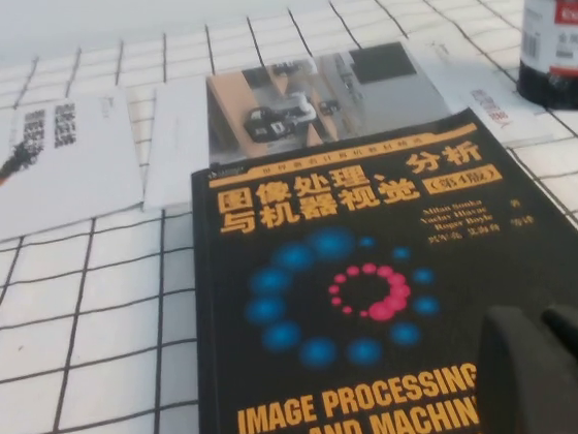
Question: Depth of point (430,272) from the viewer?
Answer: The depth is 29.4 cm.

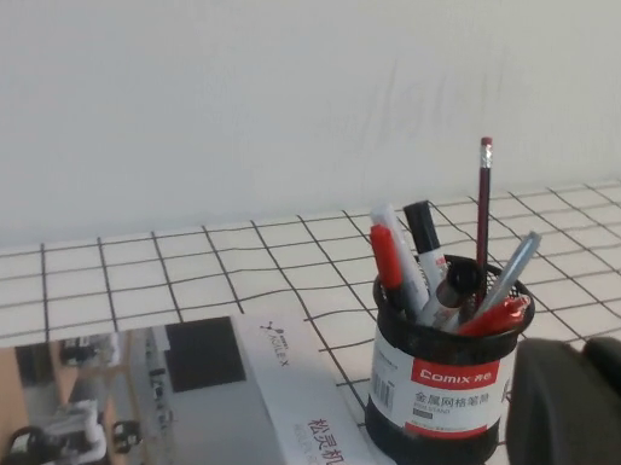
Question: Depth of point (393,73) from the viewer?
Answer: The depth is 72.1 cm.

